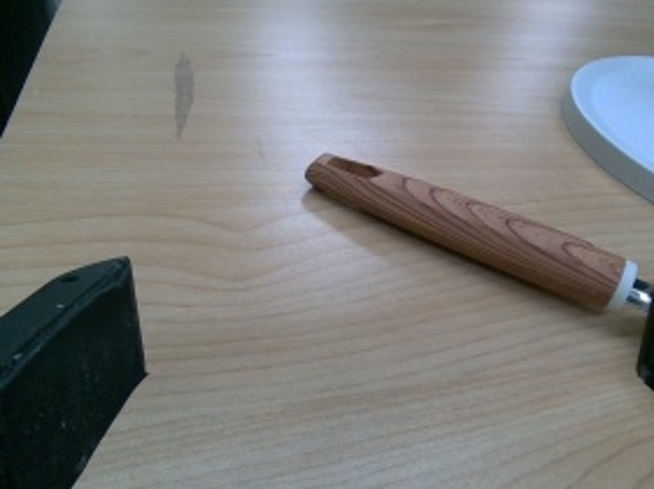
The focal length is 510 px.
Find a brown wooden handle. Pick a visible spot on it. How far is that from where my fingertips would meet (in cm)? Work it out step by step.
Where the fingertips would meet: pixel (382, 276), depth: about 11.2 cm
Brown wooden handle: pixel (531, 250), depth: about 16.8 cm
Ahead = object depth - fingertip depth = 16.8 - 11.2 = 5.6 cm
Right of the fingertips: about 5.5 cm
Down from the fingertips: about -0.8 cm
Straight-line distance = sqrt(ahead^2 + right^2 + down^2) = sqrt(5.6^2 + 5.5^2 + (-0.8)^2) = 7.9 cm
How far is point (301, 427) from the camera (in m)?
0.13
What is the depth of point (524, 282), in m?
0.18
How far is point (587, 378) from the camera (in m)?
0.15
